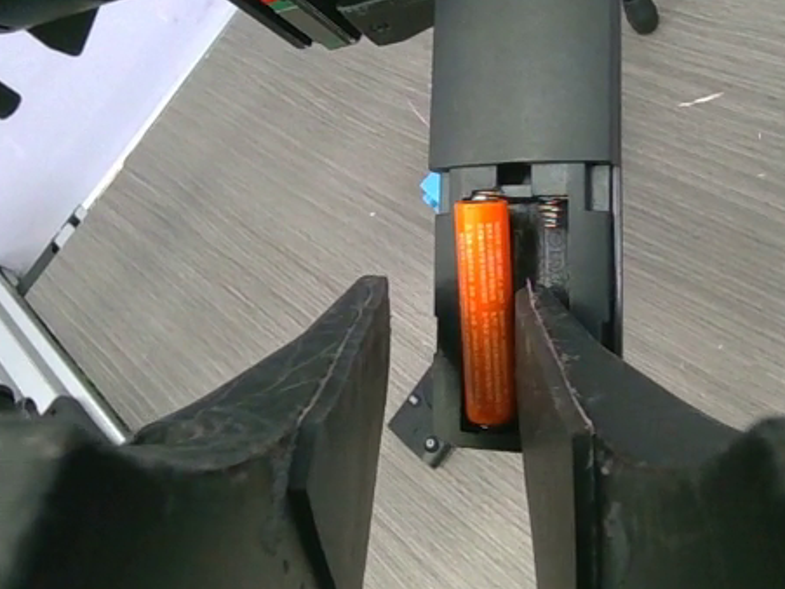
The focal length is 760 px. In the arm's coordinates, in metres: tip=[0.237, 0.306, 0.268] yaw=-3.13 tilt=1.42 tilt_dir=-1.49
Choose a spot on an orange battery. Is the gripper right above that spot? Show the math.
Orange battery: at (484, 230)
Where the gripper would land: (450, 301)
Gap right in the picture: about 0.014 m
Gap up in the picture: about 0.006 m
Picture right, in the arm's axes = (cos(yaw), sin(yaw)) = (cos(-3.13), sin(-3.13)) = (-1.000, -0.012)
Picture up, in the arm's axes = (-sin(yaw), cos(yaw)) = (0.012, -1.000)
Move = gap right * picture right + gap up * picture up = 0.014 * (-1.000, -0.012) + 0.006 * (0.012, -1.000) = (-0.014, -0.006) m
New position = tip + move = (0.237, 0.306) + (-0.014, -0.006) = (0.223, 0.300) m
Distance to move = sqrt((-0.014)^2 + (-0.006)^2) = 0.015 m
Lined up (within 0.02 m)? 0.015 < 0.02, so yes
